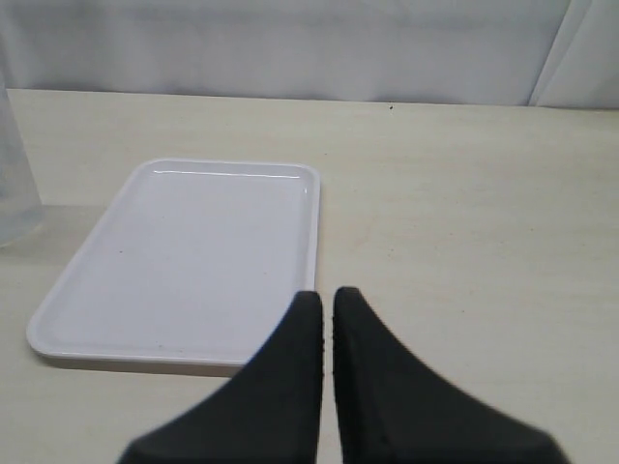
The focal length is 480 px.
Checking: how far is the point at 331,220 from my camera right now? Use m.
Close to 0.474 metres.

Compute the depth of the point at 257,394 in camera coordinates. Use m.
0.069 metres, roughly.

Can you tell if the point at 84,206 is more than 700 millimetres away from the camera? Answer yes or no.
no

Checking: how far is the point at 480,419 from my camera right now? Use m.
Approximately 0.060 metres.

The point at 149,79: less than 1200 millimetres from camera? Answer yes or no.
yes

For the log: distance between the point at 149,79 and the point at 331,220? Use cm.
42.2 centimetres

